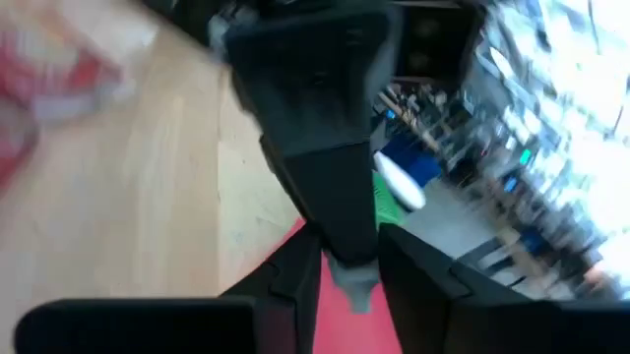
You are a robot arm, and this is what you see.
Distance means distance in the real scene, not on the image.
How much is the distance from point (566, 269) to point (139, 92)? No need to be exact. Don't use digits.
three hundred sixty-eight centimetres
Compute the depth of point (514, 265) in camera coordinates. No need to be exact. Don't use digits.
two hundred seventy-eight centimetres
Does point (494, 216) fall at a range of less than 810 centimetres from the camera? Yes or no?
yes
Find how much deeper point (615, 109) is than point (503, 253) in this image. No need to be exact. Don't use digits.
sixty-nine centimetres
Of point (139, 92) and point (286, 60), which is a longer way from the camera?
point (139, 92)
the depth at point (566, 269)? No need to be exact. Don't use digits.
two hundred eighty-nine centimetres
